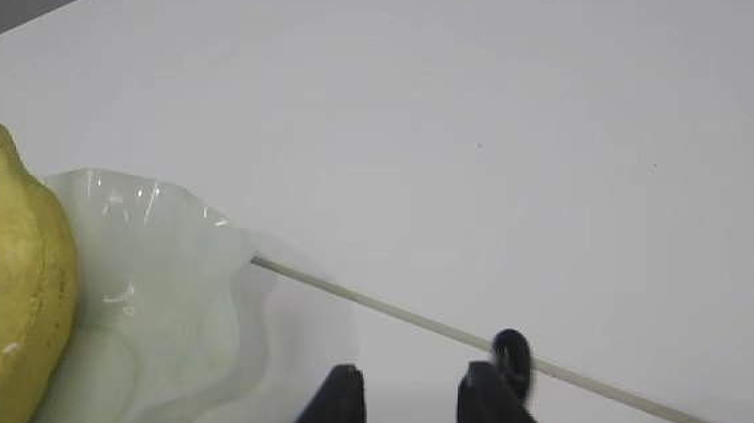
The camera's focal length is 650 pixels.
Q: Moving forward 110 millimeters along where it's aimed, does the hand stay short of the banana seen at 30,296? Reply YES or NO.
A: YES
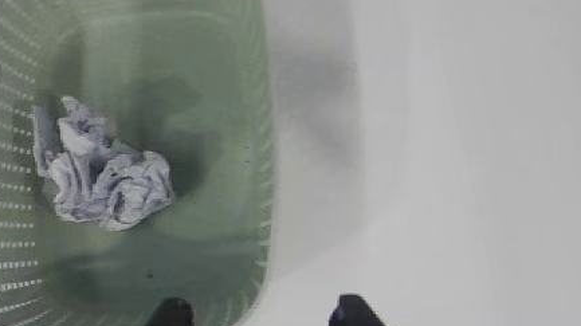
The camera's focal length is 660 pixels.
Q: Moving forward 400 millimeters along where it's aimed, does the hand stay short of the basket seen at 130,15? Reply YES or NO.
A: NO
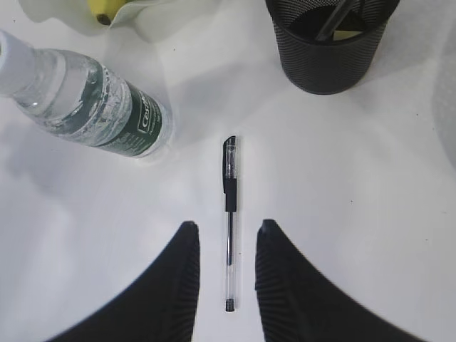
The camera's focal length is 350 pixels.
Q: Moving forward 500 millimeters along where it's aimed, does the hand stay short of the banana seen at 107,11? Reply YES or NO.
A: NO
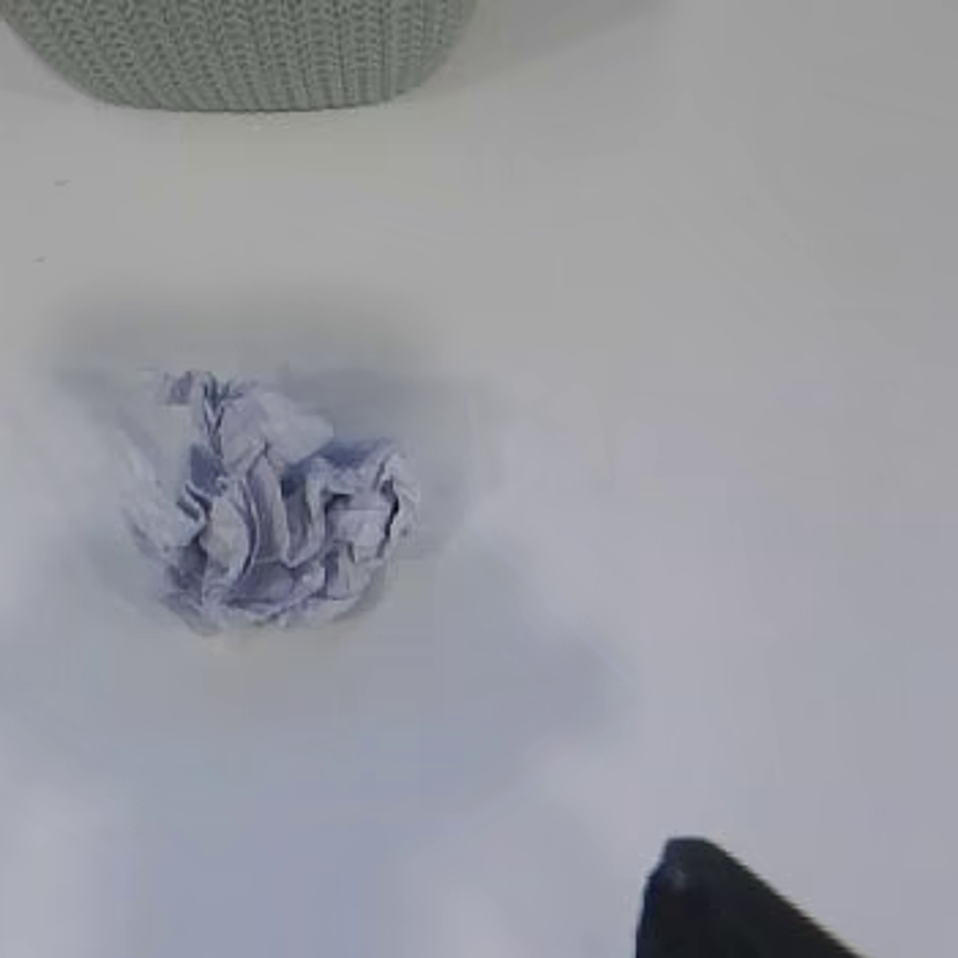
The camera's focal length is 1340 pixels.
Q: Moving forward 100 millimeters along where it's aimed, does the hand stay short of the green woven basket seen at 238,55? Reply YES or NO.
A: YES
